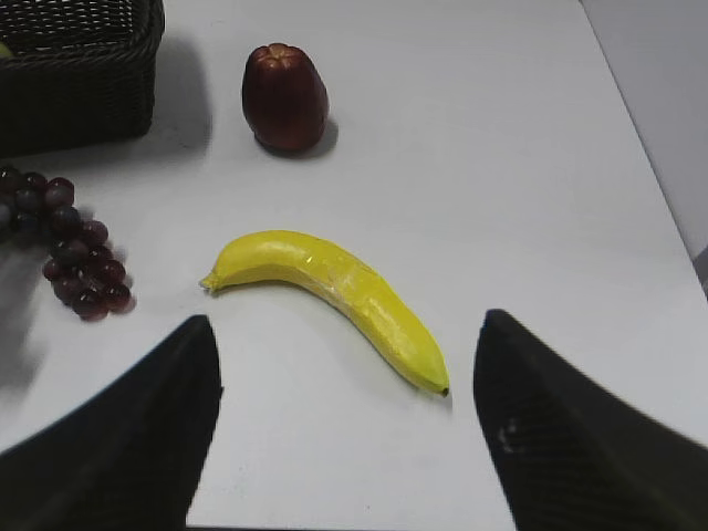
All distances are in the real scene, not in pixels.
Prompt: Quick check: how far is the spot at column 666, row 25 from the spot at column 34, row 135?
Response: About 19.3 inches.

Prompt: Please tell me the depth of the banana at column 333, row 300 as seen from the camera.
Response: About 13.0 inches.

